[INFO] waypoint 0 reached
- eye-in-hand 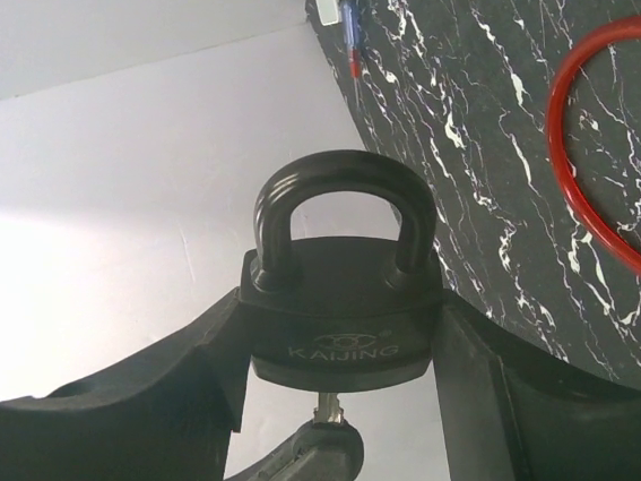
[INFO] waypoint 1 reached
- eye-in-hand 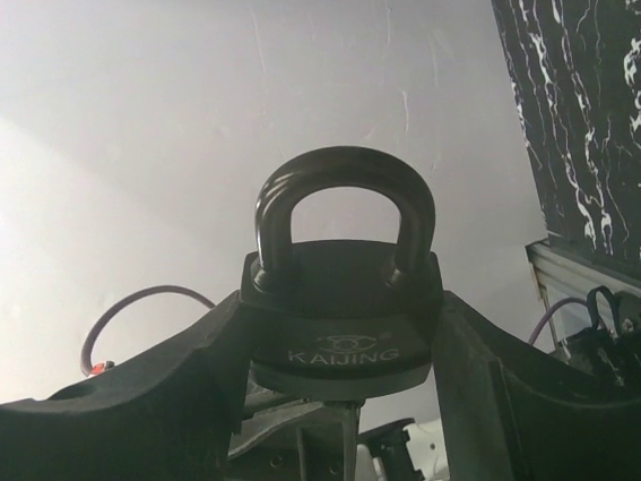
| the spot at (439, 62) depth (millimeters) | 714 |
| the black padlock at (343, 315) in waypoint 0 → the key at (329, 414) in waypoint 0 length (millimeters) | 64 |
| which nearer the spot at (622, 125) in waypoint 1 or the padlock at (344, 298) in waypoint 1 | padlock at (344, 298) in waypoint 1 |
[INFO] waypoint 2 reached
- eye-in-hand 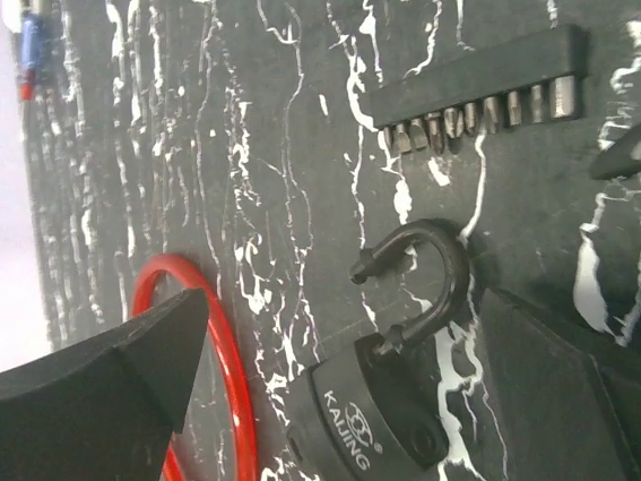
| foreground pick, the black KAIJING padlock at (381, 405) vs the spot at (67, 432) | spot at (67, 432) |
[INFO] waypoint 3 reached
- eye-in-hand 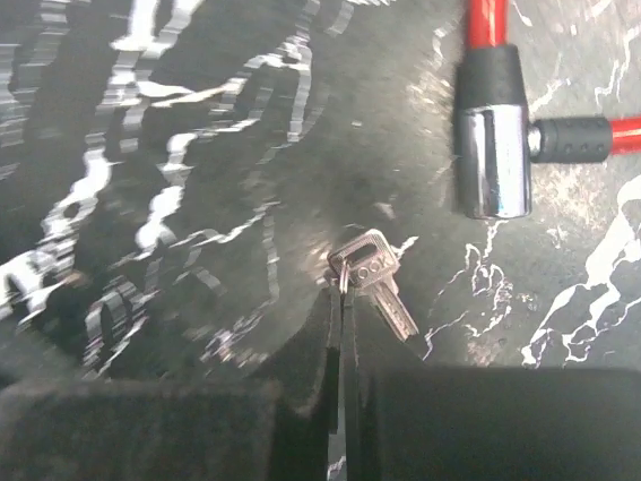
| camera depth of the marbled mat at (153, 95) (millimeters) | 204 |
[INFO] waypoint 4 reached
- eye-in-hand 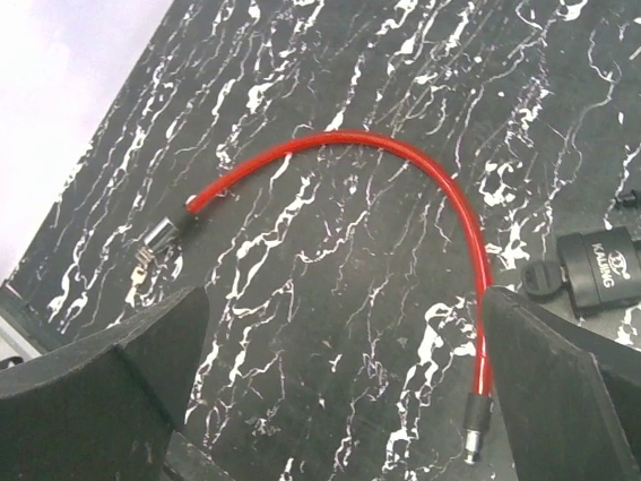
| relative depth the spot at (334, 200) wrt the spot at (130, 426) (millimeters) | 381 |
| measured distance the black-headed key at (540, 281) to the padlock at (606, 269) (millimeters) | 44 |
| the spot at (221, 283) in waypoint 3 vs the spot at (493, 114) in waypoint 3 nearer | spot at (493, 114) in waypoint 3 |
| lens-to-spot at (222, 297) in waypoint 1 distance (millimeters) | 775 |
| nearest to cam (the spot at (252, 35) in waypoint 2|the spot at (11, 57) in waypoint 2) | spot at (252, 35) in waypoint 2 |
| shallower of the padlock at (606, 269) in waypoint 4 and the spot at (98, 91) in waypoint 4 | padlock at (606, 269) in waypoint 4 |
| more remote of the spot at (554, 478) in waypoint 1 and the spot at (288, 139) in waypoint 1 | spot at (288, 139) in waypoint 1 |
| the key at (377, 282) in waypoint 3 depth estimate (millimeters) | 202 |
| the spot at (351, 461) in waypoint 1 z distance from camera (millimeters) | 223 |
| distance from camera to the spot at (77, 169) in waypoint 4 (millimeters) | 710 |
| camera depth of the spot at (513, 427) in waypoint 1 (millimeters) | 73 |
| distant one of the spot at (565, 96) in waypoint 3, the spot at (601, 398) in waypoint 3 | spot at (565, 96) in waypoint 3 |
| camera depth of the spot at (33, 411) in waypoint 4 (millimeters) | 71 |
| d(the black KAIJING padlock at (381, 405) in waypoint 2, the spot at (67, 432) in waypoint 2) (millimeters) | 119 |
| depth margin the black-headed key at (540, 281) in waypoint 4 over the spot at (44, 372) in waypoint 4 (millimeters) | 262 |
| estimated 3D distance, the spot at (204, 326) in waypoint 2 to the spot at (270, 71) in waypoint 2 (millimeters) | 146 |
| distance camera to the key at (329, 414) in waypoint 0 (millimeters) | 173 |
